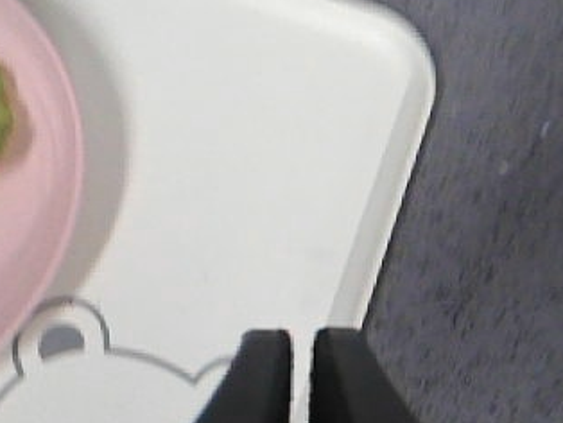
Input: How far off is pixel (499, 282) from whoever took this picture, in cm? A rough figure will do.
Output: ~36 cm
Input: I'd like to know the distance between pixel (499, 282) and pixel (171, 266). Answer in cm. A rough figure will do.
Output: ~13 cm
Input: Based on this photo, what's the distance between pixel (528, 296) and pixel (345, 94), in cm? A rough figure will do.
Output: ~11 cm
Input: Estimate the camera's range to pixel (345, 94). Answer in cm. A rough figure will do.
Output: ~38 cm
